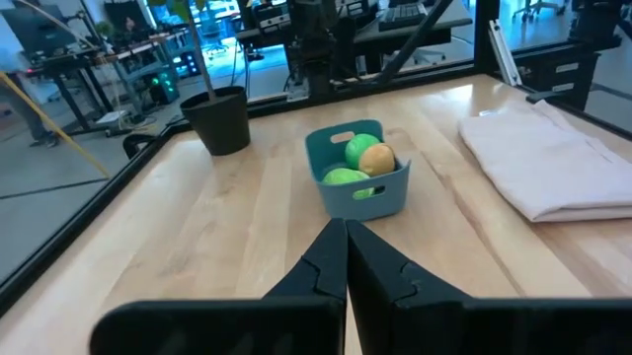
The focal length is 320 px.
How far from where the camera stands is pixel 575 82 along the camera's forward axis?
2.389ft

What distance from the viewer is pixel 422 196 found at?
0.371 metres

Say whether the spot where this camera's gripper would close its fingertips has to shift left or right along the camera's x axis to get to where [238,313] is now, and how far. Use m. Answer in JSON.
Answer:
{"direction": "left", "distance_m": 0.019}

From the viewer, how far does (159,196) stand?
503mm

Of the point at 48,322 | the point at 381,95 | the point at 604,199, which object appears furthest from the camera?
the point at 381,95

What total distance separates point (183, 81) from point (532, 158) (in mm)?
5716

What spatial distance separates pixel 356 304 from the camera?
8.9 centimetres

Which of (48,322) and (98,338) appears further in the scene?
(48,322)

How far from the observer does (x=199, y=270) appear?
337 millimetres

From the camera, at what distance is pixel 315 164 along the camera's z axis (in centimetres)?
45.1

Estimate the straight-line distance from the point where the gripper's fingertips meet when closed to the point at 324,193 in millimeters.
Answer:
223

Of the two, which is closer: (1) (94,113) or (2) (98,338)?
(2) (98,338)

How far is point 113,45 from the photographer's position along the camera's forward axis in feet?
12.832

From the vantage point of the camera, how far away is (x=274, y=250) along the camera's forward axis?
0.340 meters

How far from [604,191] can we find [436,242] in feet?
0.521

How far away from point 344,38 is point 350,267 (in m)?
1.033

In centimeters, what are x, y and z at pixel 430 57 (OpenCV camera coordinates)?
(32.5, -35.9, 92.5)

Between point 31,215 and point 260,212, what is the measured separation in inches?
113.54

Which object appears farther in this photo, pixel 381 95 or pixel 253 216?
pixel 381 95

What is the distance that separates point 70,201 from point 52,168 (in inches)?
45.46

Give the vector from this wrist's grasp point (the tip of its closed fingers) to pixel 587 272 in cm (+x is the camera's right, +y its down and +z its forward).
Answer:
(19.9, 5.2, 13.6)

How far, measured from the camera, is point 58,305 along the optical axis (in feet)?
1.087

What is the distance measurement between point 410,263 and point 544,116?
1.603 ft

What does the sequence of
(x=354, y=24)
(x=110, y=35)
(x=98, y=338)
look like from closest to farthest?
(x=98, y=338)
(x=354, y=24)
(x=110, y=35)

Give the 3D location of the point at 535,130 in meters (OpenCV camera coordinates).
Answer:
(0.288, -0.067, 0.420)

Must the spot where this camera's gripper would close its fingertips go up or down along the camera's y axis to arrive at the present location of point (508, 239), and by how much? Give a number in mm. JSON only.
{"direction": "down", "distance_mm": 34}

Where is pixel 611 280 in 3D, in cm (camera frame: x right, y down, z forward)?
(21.9, 7.5, 23.7)
